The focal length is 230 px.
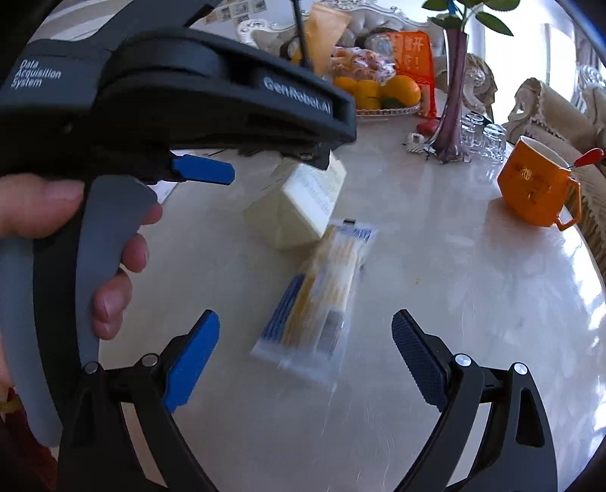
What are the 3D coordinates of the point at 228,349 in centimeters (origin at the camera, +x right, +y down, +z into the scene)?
(-5.2, 6.7, 13.7)

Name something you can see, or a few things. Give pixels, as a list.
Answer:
- clear plastic packet (318,298)

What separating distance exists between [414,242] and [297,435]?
166mm

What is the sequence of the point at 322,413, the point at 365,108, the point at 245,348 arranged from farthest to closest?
the point at 365,108 > the point at 245,348 > the point at 322,413

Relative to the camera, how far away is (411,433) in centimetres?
8.7

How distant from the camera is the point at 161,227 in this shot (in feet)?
0.80

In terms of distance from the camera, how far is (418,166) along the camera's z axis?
0.27m

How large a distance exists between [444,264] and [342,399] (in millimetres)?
125

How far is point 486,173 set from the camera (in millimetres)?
245

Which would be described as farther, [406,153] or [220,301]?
[406,153]

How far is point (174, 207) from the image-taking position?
0.27m

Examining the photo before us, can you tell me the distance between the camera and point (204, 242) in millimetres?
213

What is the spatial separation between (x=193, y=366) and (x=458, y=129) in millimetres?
384

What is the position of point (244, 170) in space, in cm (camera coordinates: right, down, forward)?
(-8.8, -11.0, 30.8)

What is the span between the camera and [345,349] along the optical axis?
0.13 metres

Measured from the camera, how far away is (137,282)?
0.613 ft

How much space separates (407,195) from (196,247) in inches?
8.71

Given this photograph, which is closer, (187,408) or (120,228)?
(120,228)
